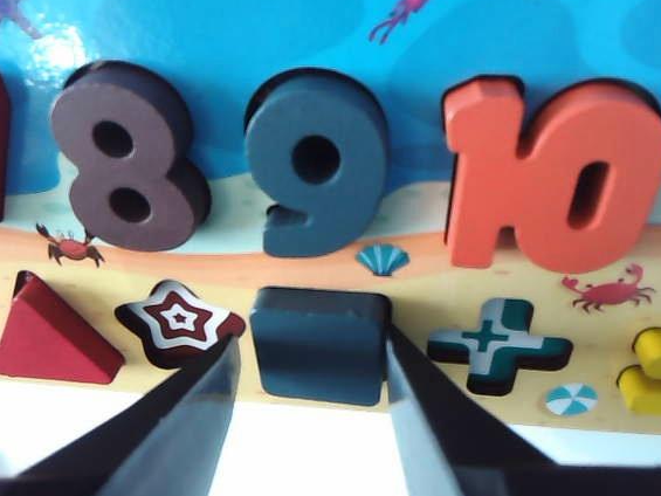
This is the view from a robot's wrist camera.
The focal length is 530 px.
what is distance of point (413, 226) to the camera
The camera is 11.9 centimeters from point (413, 226).
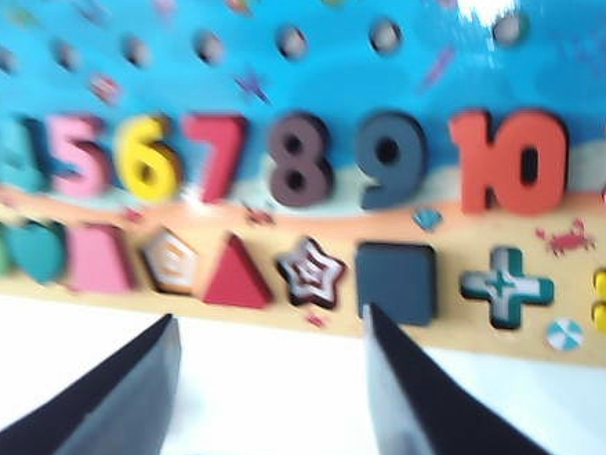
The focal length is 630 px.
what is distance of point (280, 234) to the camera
The camera is 28.8 centimeters from point (280, 234).
